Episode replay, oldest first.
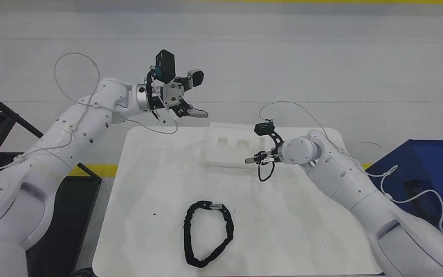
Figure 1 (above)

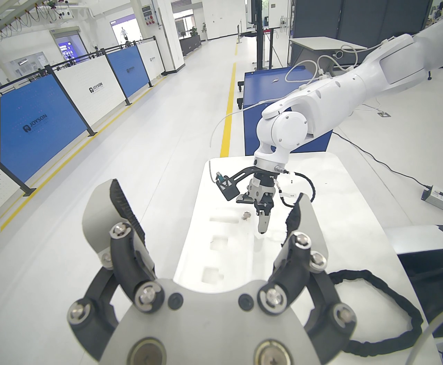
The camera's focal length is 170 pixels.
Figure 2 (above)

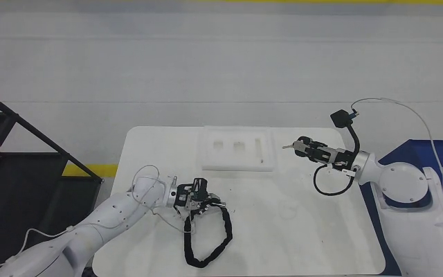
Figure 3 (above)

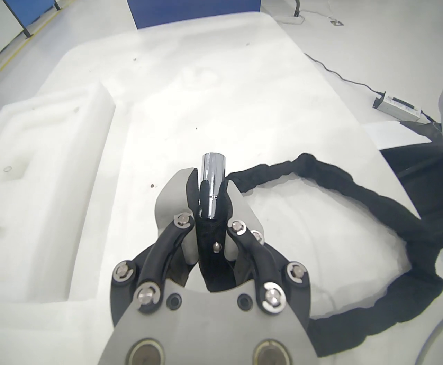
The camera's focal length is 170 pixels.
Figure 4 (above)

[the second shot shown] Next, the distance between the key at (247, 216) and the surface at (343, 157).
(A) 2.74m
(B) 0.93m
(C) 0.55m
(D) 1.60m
(D) 1.60m
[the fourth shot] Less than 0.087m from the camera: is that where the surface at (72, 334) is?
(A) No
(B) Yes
(A) No
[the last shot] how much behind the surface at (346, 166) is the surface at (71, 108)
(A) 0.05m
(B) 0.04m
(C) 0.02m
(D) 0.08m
(A) 0.05m
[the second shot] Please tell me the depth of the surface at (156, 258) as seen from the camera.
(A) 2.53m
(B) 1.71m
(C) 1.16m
(C) 1.16m
